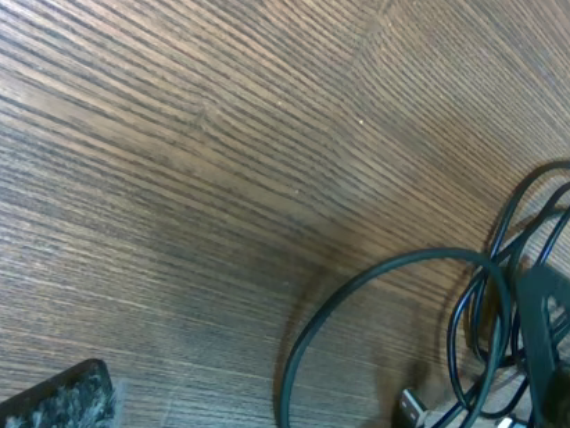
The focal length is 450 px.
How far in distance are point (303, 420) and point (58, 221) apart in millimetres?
114

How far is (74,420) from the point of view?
0.085 meters

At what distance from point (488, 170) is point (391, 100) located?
6.2 cm

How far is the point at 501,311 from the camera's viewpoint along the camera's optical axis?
0.209m

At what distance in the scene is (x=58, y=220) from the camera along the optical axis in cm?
12.2

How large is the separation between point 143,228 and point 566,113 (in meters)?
0.193

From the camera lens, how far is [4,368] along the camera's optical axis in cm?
12.4

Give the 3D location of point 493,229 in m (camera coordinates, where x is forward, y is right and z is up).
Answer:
(0.197, 0.096, -0.007)

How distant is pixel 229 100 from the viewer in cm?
13.3

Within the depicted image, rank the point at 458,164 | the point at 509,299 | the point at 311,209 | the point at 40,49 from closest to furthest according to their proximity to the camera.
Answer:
1. the point at 40,49
2. the point at 311,209
3. the point at 458,164
4. the point at 509,299

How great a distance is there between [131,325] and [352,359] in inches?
3.42

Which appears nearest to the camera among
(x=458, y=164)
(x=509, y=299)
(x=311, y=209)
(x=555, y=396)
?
(x=555, y=396)

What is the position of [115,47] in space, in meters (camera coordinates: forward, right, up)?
(0.118, -0.042, 0.041)

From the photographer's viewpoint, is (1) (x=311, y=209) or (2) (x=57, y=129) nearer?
(2) (x=57, y=129)

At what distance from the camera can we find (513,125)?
18.7 centimetres

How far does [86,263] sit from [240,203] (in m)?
0.046

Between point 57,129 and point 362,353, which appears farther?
point 362,353

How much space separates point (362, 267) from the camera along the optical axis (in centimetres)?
16.9

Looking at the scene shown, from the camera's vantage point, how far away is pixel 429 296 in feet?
0.619

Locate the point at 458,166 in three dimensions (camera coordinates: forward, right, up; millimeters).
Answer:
(178, 71, 20)

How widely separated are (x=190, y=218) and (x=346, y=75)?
67mm

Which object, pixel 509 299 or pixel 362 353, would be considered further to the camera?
pixel 509 299

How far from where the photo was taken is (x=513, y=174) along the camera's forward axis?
194mm
